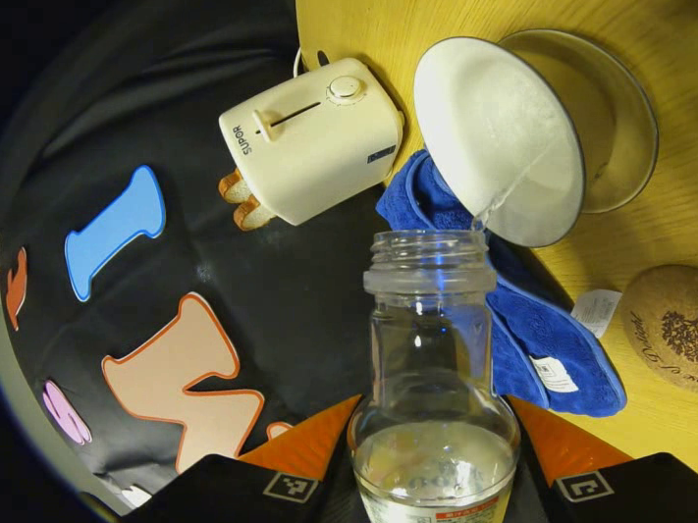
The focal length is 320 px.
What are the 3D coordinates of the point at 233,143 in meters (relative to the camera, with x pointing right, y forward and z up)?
(-0.116, 0.266, 0.123)

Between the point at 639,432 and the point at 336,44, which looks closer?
the point at 639,432

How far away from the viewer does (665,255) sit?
9.7 cm

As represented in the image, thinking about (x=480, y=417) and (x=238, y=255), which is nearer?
(x=480, y=417)

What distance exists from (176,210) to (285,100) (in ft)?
0.991

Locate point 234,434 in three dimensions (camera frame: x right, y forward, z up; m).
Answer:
(-0.194, 0.386, -0.281)

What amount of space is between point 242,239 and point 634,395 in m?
0.531

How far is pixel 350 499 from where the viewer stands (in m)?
0.079

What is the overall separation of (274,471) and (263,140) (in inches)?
11.14

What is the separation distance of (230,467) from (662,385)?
0.266 m

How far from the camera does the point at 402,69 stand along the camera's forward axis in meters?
0.225

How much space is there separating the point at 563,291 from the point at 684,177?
0.147 m

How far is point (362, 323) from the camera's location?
449 mm

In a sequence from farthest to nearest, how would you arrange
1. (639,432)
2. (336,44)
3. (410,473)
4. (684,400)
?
1. (336,44)
2. (639,432)
3. (684,400)
4. (410,473)

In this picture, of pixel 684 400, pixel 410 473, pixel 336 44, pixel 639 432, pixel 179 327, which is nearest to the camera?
pixel 410 473

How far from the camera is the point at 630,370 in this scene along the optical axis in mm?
152

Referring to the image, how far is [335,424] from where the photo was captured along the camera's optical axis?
0.112m

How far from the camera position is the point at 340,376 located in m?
0.432

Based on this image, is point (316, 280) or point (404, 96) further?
point (316, 280)

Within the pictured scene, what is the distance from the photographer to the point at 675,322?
0.089 m

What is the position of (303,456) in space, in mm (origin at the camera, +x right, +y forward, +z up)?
(-21, 88, -74)

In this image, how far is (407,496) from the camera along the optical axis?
6.9cm

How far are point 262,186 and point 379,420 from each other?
0.823ft
